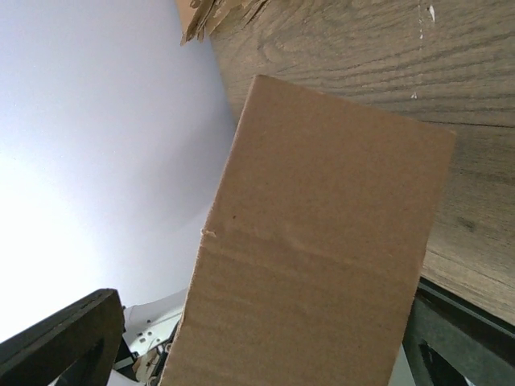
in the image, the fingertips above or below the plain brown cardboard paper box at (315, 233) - below
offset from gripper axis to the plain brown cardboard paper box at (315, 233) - right by 0.6 inches; up by 0.9 inches
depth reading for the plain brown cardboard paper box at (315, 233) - 3.5 inches
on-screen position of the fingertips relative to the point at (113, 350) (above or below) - above
